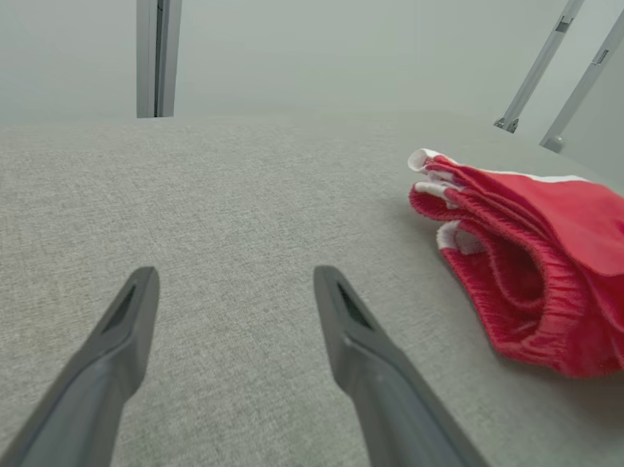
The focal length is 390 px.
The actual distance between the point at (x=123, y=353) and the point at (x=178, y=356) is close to 0.07 m.
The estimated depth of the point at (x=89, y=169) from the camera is 0.23 m.
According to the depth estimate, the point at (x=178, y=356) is 0.14 m from the camera.
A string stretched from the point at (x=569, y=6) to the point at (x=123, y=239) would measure 1.22 m.
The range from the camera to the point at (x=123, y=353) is 0.07 m.
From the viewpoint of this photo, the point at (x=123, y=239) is 0.18 m away.
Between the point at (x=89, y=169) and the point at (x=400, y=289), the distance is 0.19 m.
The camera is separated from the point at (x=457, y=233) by 0.24 m.
